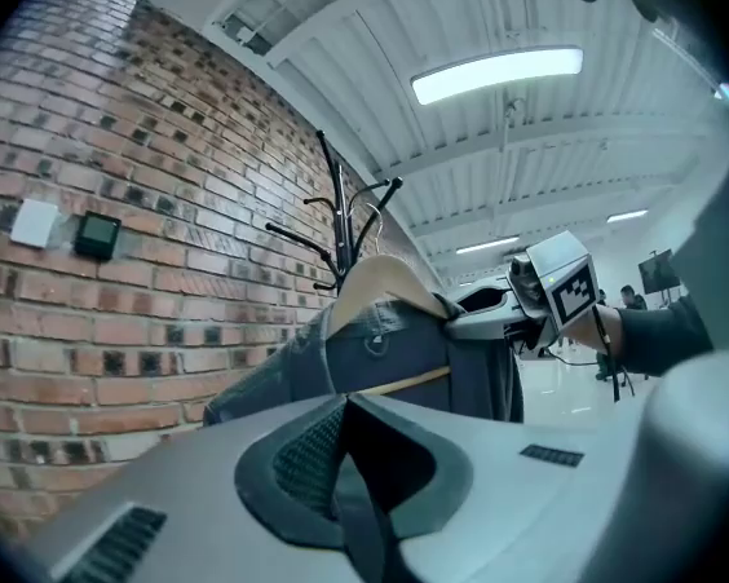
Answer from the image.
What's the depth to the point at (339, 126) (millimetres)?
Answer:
1563 mm
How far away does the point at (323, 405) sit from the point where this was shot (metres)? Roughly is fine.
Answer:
0.09 m
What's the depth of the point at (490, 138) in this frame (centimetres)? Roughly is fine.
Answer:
189 cm
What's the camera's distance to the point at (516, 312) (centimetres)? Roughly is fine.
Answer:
20 cm
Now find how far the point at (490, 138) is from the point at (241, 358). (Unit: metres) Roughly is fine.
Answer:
3.22 m
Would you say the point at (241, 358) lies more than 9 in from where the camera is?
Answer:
yes
